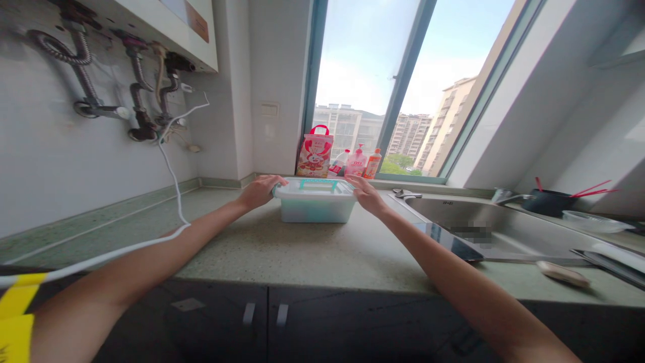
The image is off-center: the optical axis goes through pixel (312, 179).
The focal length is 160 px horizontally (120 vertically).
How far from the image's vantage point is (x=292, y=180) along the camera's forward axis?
1.680ft

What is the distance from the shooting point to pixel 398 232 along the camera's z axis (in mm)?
325

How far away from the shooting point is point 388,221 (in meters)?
0.34

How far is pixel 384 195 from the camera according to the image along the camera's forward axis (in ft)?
2.54

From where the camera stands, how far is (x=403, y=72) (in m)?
0.72

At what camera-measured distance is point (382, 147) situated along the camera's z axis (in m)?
0.87

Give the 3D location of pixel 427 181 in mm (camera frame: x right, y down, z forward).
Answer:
(716, 16, 965)

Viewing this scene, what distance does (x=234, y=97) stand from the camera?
21.76 inches

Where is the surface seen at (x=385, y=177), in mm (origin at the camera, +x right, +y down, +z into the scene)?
(477, -15, 1015)

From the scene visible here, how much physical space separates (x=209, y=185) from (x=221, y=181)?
70 millimetres

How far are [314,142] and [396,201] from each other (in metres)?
0.52

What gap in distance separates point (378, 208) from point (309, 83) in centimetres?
81.4

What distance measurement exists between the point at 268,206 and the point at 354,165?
0.54m

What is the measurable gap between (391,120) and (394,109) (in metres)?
0.07

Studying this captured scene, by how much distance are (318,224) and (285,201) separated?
0.446 feet

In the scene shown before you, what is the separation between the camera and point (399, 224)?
32.1cm

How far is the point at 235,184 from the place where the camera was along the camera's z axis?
2.273 feet

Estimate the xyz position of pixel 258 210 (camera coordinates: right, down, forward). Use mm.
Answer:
(-168, 129, 487)
